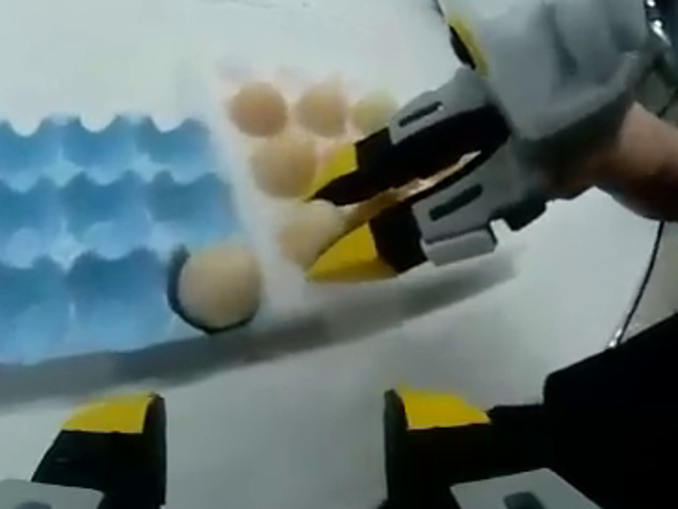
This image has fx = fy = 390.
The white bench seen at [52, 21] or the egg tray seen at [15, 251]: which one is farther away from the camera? the white bench
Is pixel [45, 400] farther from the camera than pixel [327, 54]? no
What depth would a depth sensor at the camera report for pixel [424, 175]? 226 mm
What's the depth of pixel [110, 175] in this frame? 189 mm
